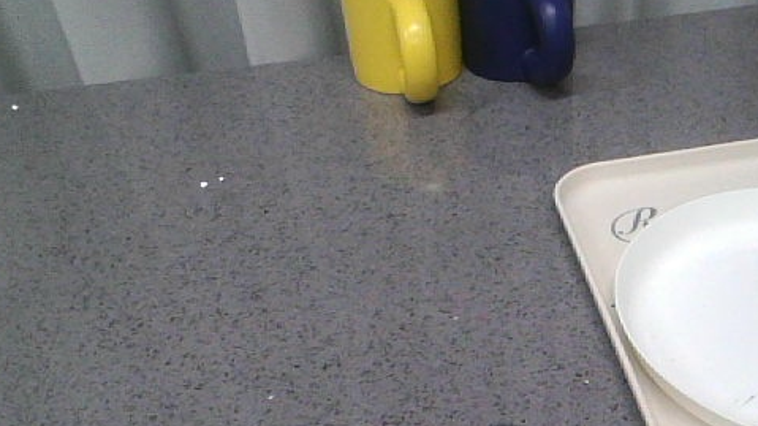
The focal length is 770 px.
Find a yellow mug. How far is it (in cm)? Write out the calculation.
Position in the image: (401, 21)
Endpoints: (348, 40), (459, 40)
Apparent span = 459 - 348 = 111 px
True span ≈ 8.2 cm
Depth = focal length × true span / apparent span = 770 × 8.2 / 111 = 56.9 cm
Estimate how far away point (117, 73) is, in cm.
64.4
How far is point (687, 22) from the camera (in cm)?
65.9
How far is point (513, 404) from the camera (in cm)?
35.4
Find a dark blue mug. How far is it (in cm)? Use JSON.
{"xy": [516, 32], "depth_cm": 56.7}
